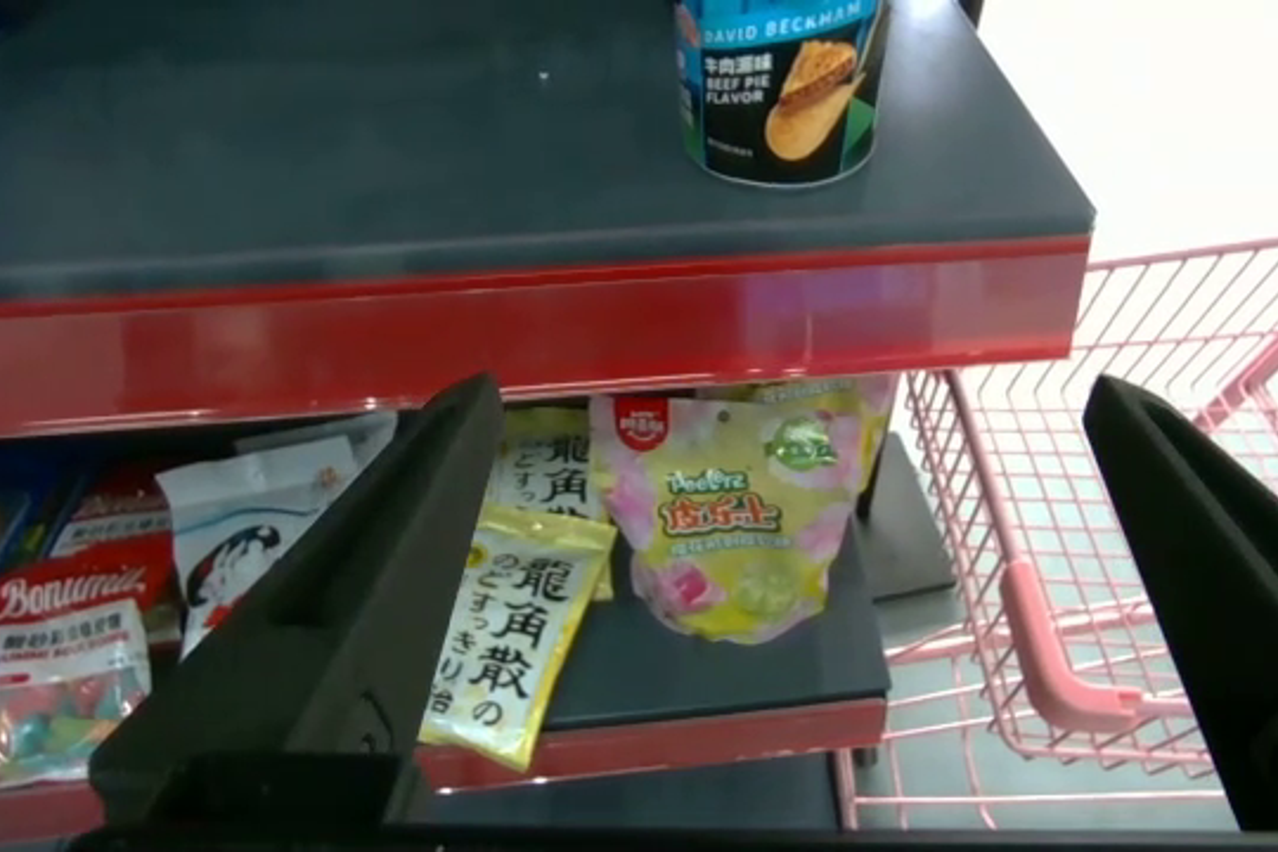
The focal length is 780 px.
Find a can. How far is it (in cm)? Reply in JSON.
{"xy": [777, 57], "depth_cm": 21.4}
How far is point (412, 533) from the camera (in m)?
0.09
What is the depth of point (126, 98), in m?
0.29
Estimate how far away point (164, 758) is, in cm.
6.1
